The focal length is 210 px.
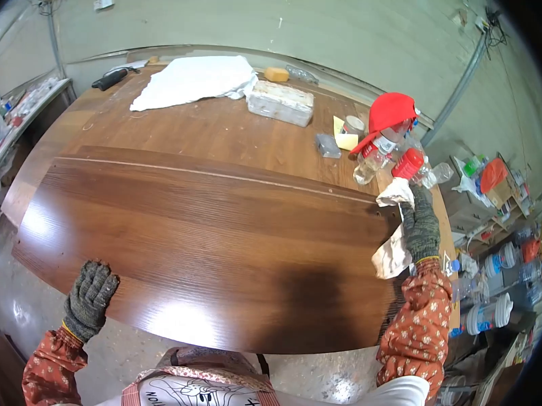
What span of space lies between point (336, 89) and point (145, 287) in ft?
4.090

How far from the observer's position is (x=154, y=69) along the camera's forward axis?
910 millimetres

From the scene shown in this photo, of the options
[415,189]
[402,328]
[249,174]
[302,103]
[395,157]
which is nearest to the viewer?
[402,328]

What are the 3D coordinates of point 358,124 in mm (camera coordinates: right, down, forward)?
(332, -289, 690)

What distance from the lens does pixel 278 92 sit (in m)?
0.682

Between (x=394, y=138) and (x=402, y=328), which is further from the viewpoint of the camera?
(x=394, y=138)

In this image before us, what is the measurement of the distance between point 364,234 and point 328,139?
406 mm

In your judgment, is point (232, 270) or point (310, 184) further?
point (310, 184)

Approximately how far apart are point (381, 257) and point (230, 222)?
328 mm

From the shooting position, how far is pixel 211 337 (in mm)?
274

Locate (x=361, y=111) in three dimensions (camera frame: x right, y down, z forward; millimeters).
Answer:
(489, -484, 958)

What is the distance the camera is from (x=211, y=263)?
0.334 metres

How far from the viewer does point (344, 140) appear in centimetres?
71.9

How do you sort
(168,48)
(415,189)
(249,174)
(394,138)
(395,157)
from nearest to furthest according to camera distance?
1. (415,189)
2. (249,174)
3. (394,138)
4. (395,157)
5. (168,48)

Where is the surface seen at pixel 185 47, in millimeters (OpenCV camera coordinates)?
(-496, -969, 933)

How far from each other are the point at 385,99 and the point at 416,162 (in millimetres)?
275

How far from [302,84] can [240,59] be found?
14.04 inches

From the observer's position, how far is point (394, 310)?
0.347 m

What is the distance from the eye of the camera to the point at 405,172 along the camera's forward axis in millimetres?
665

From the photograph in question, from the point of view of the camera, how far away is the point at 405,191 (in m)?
0.347

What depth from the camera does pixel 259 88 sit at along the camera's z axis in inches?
26.73

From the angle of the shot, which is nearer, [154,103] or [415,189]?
[415,189]

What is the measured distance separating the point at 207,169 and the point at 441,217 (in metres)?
0.959
